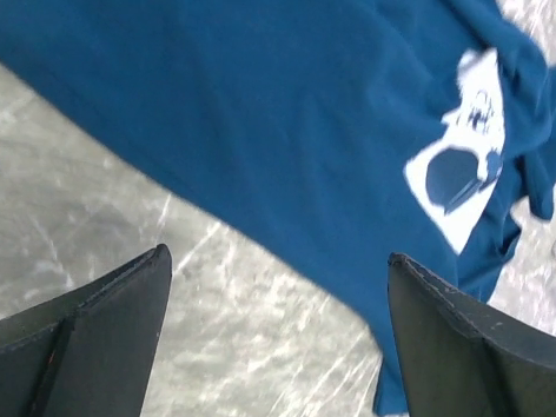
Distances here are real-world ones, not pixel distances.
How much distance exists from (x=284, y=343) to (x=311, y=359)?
0.138ft

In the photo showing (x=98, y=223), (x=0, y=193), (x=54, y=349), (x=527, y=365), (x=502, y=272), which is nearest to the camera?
(x=527, y=365)

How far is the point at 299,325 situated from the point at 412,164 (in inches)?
6.46

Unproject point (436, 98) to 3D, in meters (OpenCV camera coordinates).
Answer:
(0.136, -0.095, 0.389)

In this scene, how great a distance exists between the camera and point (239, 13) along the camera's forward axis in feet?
0.884

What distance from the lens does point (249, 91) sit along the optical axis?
0.286m

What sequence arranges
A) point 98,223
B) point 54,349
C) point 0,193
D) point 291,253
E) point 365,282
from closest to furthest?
point 54,349 < point 0,193 < point 98,223 < point 291,253 < point 365,282

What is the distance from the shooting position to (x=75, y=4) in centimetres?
21.9

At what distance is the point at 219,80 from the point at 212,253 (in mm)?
111

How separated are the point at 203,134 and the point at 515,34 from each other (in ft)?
1.085

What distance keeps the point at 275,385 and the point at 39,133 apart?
0.864 feet

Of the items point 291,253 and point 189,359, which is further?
point 291,253

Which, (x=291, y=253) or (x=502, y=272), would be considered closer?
(x=291, y=253)

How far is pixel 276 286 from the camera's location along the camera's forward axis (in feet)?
1.147

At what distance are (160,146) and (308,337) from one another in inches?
8.31

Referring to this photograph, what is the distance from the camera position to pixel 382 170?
0.376 meters

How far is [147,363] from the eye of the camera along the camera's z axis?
12.8cm

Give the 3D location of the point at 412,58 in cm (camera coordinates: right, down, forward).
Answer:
(10.7, -11.9, 36.0)

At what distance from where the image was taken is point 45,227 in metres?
0.240

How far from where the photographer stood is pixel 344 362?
0.429 meters

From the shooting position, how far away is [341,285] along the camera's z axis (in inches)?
15.28

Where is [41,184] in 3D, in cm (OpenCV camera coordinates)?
(-11.8, -1.2, 23.3)

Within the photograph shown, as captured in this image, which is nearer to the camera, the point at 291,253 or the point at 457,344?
the point at 457,344
